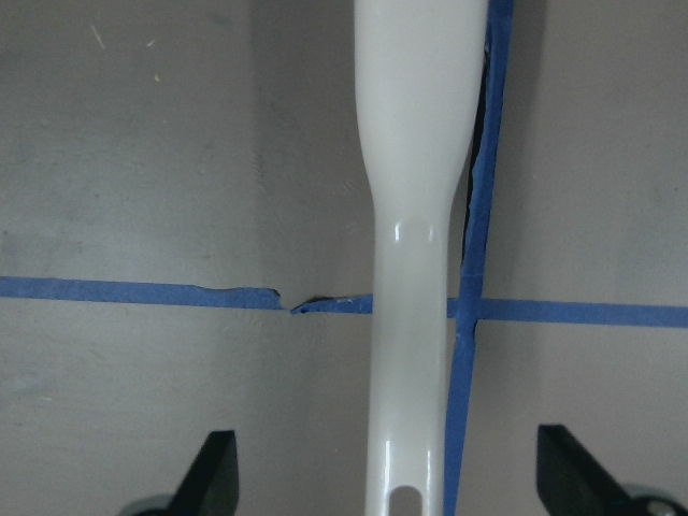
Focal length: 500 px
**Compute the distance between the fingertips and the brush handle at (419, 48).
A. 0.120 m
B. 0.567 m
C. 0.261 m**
A

